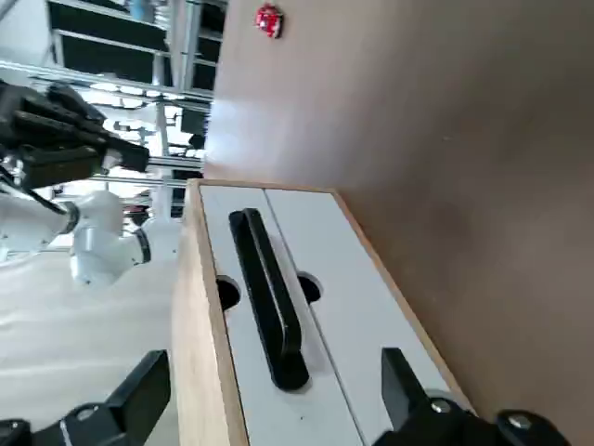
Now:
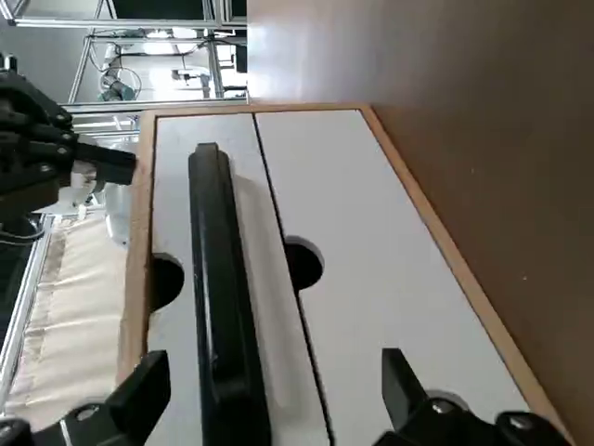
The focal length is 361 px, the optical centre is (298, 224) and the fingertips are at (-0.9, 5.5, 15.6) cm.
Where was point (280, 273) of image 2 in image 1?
[298, 291]
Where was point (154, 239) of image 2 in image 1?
[216, 266]
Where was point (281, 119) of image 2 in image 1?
[283, 194]
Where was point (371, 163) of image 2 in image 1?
[342, 229]
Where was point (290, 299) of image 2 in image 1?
[306, 306]
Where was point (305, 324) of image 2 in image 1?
[316, 321]
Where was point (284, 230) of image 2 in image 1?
[296, 267]
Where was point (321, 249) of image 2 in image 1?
[319, 280]
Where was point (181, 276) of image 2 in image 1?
[235, 290]
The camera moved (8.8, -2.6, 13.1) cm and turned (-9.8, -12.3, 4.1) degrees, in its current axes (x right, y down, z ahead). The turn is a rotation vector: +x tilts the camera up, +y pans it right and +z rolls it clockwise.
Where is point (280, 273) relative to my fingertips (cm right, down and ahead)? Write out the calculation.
Match in image 1: (298, 291)
Lens distortion: small
With the camera's turn undone = (298, 291) rotated by (9.8, 12.3, -4.1) degrees = (379, 226)
Shift in x = 379 − 280 = 99 px
Pixels from centre = 379 − 298 = 81 px
Depth = (focal length × move right − pixels from centre × move ahead) / shift = (361 × 8.8 − 81 × 13.1) / 99 = (3176.8 − 1061.1) / 99 = 2115.7 / 99 = 21.4 cm
Right of the camera = (x − centre x) × depth / focal length = (280 − 298) × 21.4 / 361 = -1.1 cm
Down from the camera = (y − centre y) × depth / focal length = (273 − 224) × 21.4 / 361 = 2.9 cm
From the fingertips = (right, down, depth) − fingertips = (-1.1, 2.9, 21.4) − (-0.9, 5.5, 15.6) = (-0.2, -2.6, 5.8) cm
Would the fingertips close on that exact spot? no
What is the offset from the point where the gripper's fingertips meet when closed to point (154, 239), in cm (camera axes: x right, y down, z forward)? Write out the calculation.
Match in image 1: (216, 266)
Lens distortion: small
With the camera's turn undone = (216, 266) rotated by (9.8, 12.3, -4.1) degrees = (296, 206)
Shift in x = 296 − 154 = 142 px
Pixels from centre = 296 − 298 = -2 px
Depth = (focal length × move right − pixels from centre × move ahead) / shift = (361 × 8.8 − (-2) × 13.1) / 142 = (3176.8 − (-26.2)) / 142 = 3203 / 142 = 22.6 cm
Right of the camera = (x − centre x) × depth / focal length = (154 − 298) × 22.6 / 361 = -9.0 cm
Down from the camera = (y − centre y) × depth / focal length = (239 − 224) × 22.6 / 361 = 0.9 cm
From the fingertips = (right, down, depth) − fingertips = (-9.0, 0.9, 22.6) − (-0.9, 5.5, 15.6) = (-8.1, -4.6, 7.0) cm
Would the fingertips close on that exact spot? no
